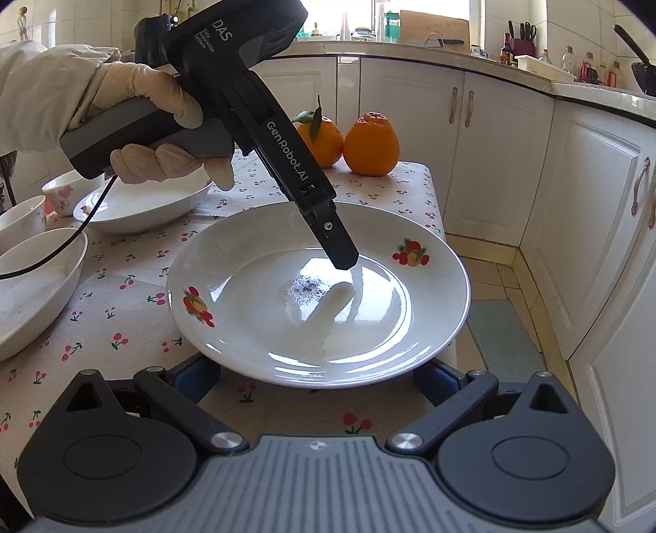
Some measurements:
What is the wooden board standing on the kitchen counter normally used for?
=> It is normally used as a surface for chopping food.
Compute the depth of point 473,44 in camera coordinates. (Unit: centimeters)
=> 100.7 cm
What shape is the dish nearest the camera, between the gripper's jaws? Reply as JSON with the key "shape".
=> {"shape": "round"}
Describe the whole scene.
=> A gloved hand holds a black handheld device over a shiny dish on a table in a kitchen, with a dark gripper at the bottom of the view. More dishes are on the left and two orange fruits sit towards the back of the table. Behind are pale cupboards and a counter with bottles and utensils on it.
